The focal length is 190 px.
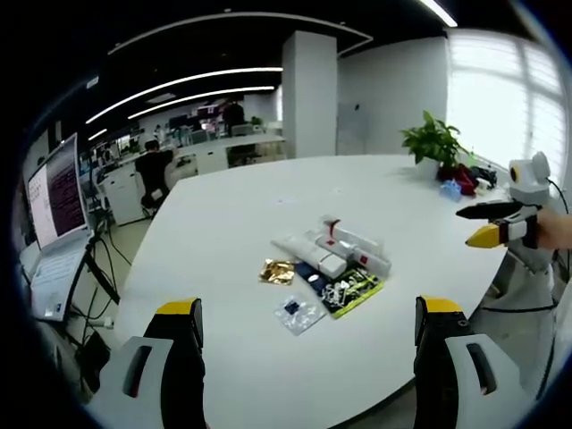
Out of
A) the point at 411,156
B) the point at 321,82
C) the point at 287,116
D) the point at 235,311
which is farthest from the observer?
the point at 287,116

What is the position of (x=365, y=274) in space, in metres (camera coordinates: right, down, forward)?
(0.115, 0.104, 0.337)

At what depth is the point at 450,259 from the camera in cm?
35.6

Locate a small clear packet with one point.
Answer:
(298, 312)

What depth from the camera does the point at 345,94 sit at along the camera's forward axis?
9.718ft

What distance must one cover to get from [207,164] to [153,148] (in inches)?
29.62

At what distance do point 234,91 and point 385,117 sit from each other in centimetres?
446.9

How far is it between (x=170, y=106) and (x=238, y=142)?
3.888 metres

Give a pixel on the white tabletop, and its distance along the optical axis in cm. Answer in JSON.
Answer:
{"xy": [232, 206], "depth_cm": 60.7}

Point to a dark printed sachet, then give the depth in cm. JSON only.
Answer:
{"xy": [350, 290], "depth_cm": 30.6}

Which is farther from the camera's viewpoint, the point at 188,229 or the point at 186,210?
the point at 186,210

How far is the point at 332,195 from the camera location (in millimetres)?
671

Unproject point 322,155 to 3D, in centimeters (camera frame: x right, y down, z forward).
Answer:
(29.8, -108.5, 302.7)

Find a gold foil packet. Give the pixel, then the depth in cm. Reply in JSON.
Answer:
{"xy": [276, 272], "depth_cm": 35.4}

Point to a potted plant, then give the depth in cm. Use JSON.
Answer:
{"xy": [435, 143], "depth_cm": 76.6}

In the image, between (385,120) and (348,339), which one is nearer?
(348,339)

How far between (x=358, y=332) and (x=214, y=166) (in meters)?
2.362

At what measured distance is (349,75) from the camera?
270.0 cm

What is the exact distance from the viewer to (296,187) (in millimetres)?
742

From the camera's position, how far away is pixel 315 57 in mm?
2029

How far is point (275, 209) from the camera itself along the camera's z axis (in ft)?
1.903

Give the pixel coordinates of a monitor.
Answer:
(52,191)

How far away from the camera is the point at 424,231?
1.529 ft
